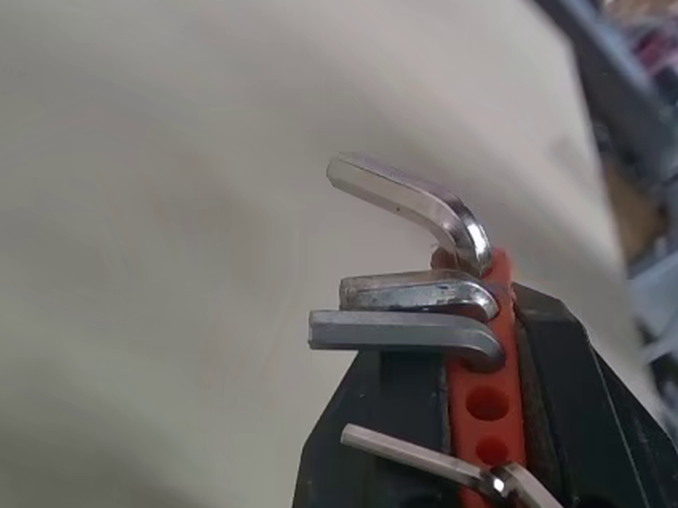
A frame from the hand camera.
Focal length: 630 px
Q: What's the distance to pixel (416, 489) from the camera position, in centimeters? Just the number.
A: 5.8
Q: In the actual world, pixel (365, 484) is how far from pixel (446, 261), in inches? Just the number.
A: 1.3
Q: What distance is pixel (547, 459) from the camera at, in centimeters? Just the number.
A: 6.2
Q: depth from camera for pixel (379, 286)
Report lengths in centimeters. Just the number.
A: 7.4
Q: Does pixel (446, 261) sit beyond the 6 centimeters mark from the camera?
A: Yes.
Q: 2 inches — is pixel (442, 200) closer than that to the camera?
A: No.
